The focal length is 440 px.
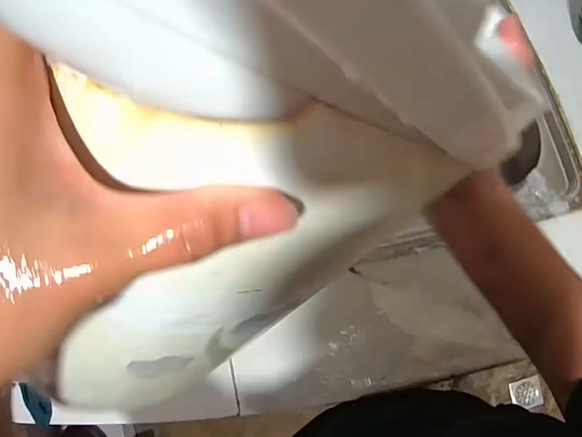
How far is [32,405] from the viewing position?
531 mm

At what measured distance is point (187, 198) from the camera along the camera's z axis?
0.106 m

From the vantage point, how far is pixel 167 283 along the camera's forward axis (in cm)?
15.0

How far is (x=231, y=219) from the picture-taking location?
109mm

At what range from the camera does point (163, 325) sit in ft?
0.574

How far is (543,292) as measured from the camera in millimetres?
251

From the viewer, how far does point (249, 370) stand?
474mm

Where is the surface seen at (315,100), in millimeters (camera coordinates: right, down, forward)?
(5, -26, 94)

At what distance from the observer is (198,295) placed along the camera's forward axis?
0.158 m

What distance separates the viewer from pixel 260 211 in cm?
11.3
